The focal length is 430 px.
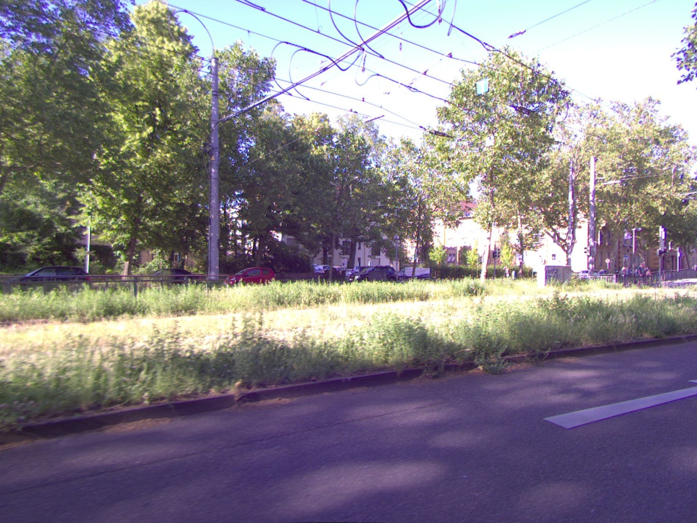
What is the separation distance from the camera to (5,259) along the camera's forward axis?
3136 centimetres

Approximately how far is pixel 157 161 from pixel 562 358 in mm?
27798

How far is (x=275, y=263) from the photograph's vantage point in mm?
43176

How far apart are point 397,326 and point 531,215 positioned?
132ft

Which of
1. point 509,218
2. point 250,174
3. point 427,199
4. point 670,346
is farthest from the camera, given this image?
point 509,218

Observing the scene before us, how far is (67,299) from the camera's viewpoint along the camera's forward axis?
406 inches

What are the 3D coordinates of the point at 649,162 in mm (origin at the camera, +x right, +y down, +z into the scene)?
(34603, -10910, 50451)

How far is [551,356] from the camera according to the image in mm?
6656

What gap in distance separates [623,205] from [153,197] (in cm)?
5502

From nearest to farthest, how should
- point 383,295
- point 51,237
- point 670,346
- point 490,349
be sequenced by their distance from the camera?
point 490,349 → point 670,346 → point 383,295 → point 51,237

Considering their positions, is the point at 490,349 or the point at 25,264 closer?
the point at 490,349

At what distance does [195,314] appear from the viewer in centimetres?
1006

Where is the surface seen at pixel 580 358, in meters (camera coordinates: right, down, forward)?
(3.57, 1.44, 6.69)

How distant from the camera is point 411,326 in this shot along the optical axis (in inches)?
242

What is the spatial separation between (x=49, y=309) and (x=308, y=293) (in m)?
6.69

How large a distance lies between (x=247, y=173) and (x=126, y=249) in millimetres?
13399

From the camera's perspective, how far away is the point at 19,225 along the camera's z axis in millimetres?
33436

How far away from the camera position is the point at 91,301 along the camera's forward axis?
31.7 feet

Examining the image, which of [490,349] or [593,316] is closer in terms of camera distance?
[490,349]

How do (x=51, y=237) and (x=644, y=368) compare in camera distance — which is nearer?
(x=644, y=368)

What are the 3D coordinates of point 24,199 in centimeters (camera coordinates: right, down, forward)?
(-2609, -481, 3380)

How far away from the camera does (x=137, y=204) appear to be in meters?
29.1

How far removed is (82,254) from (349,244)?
37950mm
